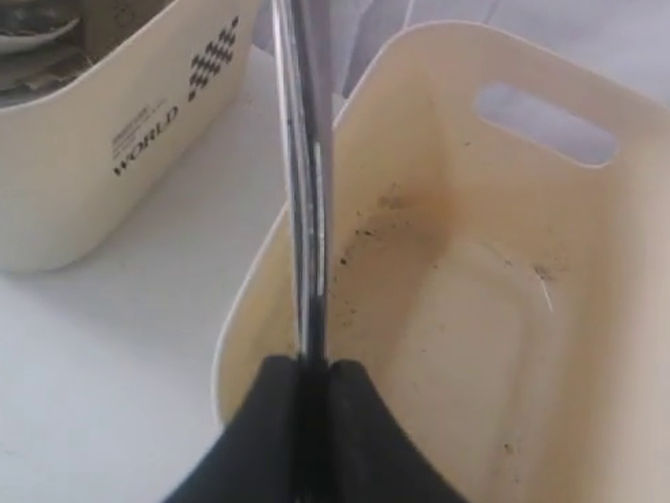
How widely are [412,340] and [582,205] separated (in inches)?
4.81

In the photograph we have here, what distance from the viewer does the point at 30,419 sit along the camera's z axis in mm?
343

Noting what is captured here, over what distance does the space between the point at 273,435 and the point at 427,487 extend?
0.022 m

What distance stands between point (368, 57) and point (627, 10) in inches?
7.49

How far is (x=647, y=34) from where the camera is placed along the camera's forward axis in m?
0.397

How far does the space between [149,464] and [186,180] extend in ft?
0.601

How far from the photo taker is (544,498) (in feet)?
1.151

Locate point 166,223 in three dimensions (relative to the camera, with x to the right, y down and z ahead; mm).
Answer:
(-106, -18, 418)

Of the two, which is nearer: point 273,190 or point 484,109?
point 484,109

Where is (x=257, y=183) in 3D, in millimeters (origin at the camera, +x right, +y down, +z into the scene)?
(-53, -46, 449)

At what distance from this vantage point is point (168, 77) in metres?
0.345

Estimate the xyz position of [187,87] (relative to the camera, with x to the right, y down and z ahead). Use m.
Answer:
(-0.084, -0.094, 0.380)

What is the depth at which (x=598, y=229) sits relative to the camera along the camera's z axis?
14.97 inches

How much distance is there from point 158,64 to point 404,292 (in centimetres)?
19.3

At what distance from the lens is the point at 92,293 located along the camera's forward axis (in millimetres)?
386

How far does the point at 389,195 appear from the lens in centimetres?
42.4

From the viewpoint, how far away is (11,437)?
1.103ft

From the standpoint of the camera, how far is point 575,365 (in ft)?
1.283

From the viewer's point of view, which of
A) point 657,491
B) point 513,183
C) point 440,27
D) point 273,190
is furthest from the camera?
point 273,190

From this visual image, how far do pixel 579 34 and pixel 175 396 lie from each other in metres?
0.324

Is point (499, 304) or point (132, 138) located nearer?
point (132, 138)

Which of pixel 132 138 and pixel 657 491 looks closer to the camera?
pixel 657 491

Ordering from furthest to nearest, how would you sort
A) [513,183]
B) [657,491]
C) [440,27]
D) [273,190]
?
[273,190]
[513,183]
[440,27]
[657,491]
